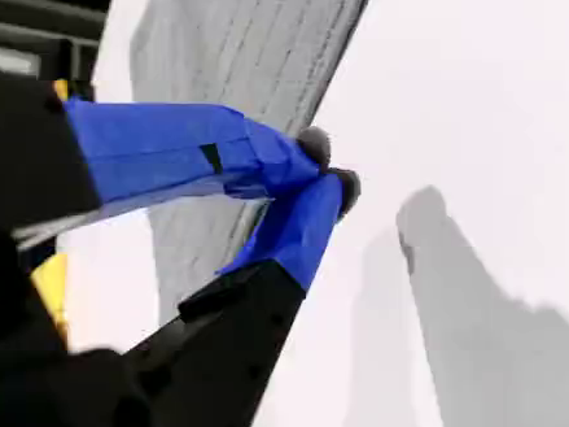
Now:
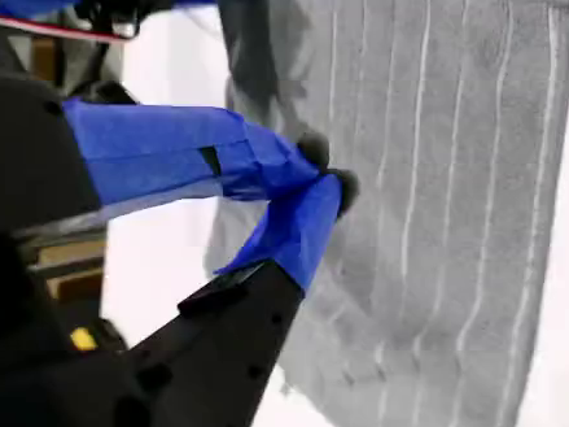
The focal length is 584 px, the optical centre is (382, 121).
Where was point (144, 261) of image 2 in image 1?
[114, 50]
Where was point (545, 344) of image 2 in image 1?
hidden
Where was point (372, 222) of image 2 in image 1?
[223, 36]
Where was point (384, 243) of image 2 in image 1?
[223, 59]
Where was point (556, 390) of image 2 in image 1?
hidden
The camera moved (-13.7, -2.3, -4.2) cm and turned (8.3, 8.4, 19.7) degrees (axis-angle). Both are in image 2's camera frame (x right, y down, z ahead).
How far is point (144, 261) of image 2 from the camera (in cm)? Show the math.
In image 1: (114, 50)
Lens distortion: small
Corrected for the turn = (114, 50) rotated by (-8.3, -8.4, -19.7) degrees = (8, 249)
Disparity in x = 8 - 144 = -136 px
Pixels from centre = 8 - 382 = -374 px
Depth = (focal length × move right - pixels from centre × move ahead) / disparity = (584 × (-13.7) - (-374) × (-4.2)) / (-136) = (-8000.8 - 1570.8) / (-136) = -9571.6 / (-136) = 70.4 cm
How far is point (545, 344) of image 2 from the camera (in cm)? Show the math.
In image 1: hidden, so can't triangulate
Estimated depth ≈ 27.6 cm
